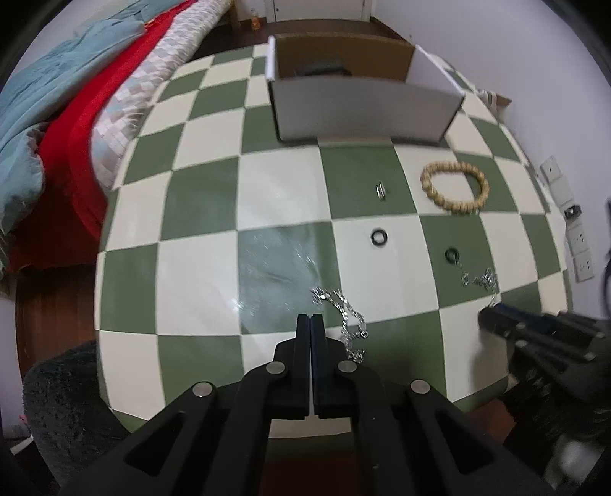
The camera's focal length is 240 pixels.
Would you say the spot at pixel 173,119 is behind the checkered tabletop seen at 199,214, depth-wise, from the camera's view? Yes
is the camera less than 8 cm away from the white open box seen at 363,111 No
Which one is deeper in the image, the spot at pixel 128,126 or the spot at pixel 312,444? The spot at pixel 128,126 is more distant.
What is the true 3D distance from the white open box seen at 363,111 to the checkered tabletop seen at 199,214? Roughly 16.8 cm in a straight line.
